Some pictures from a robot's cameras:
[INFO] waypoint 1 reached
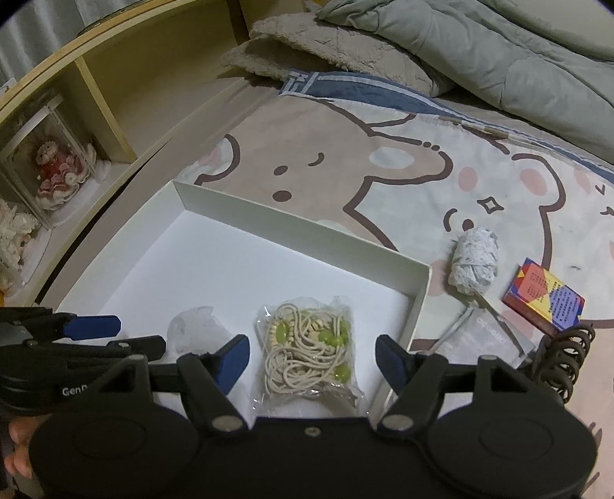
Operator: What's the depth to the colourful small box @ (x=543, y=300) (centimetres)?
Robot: 21.5 cm
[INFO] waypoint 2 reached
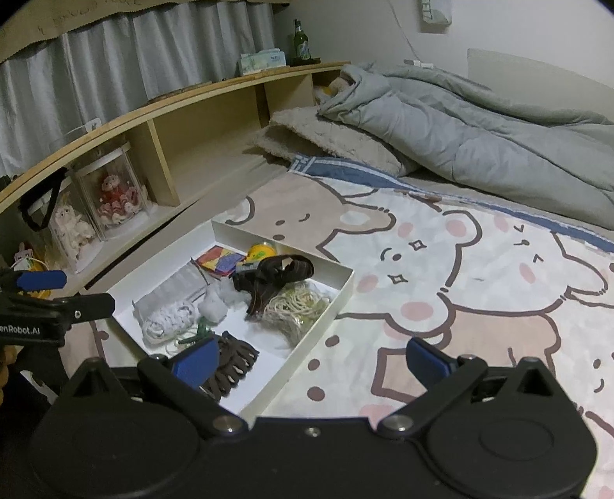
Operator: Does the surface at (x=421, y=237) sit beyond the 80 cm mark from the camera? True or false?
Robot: false
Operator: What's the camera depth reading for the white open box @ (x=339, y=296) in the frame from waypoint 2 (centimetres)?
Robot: 39.4 cm
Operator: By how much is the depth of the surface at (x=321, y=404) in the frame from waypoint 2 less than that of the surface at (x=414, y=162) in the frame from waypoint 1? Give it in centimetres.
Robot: 8.5 cm
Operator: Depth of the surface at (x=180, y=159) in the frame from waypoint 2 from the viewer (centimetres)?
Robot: 93.7 cm
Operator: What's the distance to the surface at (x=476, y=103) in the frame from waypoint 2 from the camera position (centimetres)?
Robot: 79.0 cm
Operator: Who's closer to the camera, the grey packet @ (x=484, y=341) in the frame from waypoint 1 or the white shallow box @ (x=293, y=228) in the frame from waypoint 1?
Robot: the grey packet
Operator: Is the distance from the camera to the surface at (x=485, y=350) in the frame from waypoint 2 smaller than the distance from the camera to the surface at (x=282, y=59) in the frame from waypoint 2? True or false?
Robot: true
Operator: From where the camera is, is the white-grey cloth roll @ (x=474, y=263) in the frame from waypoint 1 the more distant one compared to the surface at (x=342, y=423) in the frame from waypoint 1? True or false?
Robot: true
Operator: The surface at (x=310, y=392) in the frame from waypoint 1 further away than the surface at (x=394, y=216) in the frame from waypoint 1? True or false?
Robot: false
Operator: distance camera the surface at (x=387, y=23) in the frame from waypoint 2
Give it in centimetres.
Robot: 98.5 cm
